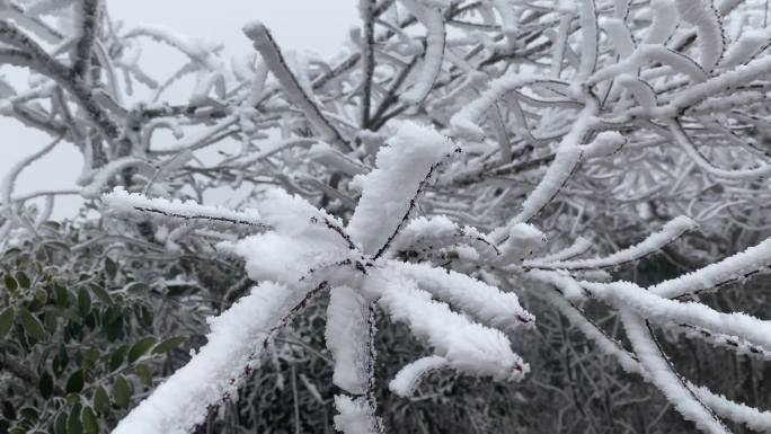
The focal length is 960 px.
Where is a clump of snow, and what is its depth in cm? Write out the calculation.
Pixel: (396, 183)
Endpoints: (359, 244), (428, 127)
Size in the image = sqrt((428 - 359)^2 + (244 - 127)^2) = 136 px
Actual size ≈ 11.0 cm
Depth = focal length * actual size / size in the image = 960 * 11.0 / 136 = 77.6 cm
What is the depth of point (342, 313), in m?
0.84
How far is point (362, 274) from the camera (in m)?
0.81
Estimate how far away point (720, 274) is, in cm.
96.1
